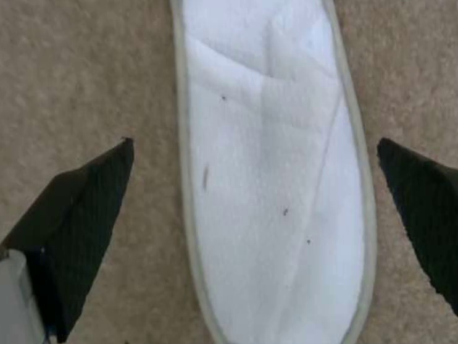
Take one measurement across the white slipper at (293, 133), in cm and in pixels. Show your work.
Actual span ≈ 11.4 cm
Edges: (180, 144), (362, 127)
Span in the image = √((362 - 180)² + (144 - 127)²) = 183 px
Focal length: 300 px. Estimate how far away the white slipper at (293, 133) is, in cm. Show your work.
Distance from the camera = focal length × actual span / span in the image = 300 × 11.4 / 183 = 18.7 cm
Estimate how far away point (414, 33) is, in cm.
18.0
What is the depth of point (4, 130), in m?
0.198
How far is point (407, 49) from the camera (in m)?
0.181
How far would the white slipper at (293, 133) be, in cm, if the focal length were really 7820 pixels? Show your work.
Distance from the camera = focal length × actual span / span in the image = 7820 × 11.4 / 183 = 487.1 cm
